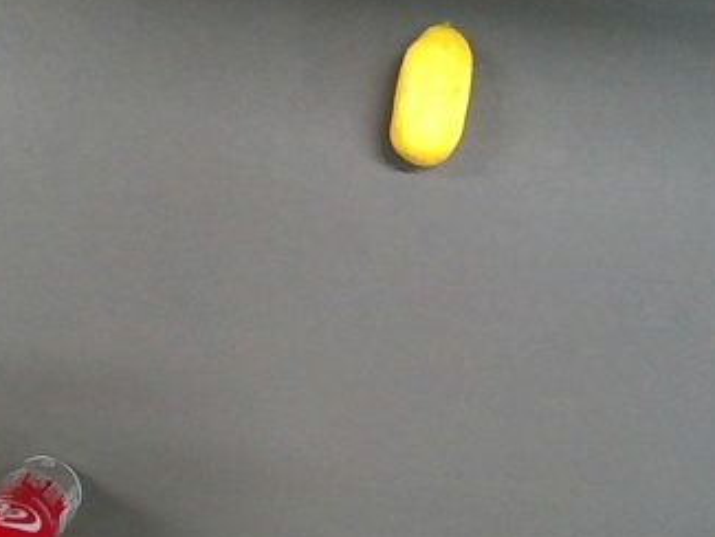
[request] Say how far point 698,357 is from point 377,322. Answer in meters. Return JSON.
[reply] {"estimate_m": 0.218}
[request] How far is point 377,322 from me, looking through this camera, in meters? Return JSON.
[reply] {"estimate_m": 0.591}
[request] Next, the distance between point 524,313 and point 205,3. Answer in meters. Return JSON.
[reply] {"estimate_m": 0.292}
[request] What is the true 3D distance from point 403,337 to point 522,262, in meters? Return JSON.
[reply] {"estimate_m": 0.093}
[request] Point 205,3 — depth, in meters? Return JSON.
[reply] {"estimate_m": 0.550}
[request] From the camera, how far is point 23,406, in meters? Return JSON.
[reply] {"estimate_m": 0.575}
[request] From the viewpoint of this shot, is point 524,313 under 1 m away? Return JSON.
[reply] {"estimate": true}
